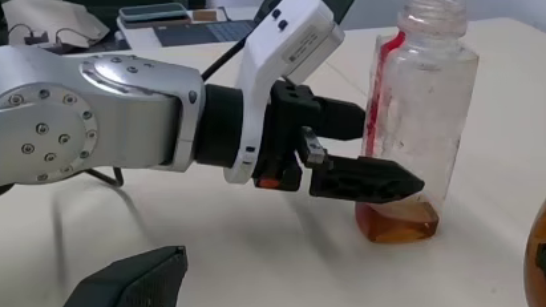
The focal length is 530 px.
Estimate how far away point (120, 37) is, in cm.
100.2
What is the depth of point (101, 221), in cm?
36.8
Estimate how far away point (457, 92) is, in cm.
30.7
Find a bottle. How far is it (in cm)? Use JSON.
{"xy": [425, 69], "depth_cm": 29.9}
